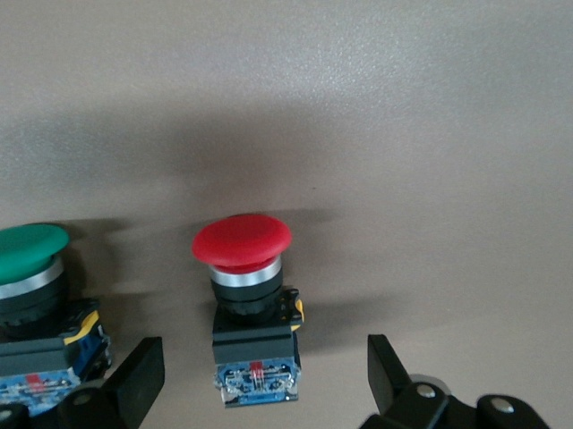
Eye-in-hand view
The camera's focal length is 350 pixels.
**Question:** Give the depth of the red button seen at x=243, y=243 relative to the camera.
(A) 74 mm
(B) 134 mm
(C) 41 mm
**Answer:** B

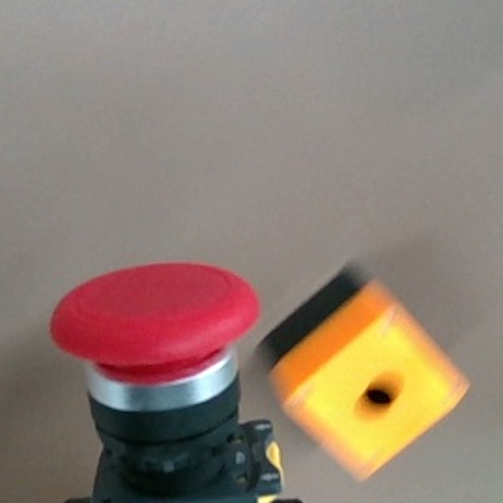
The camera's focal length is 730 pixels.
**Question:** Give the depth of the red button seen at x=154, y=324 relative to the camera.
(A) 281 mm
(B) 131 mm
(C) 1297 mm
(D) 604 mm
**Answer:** B

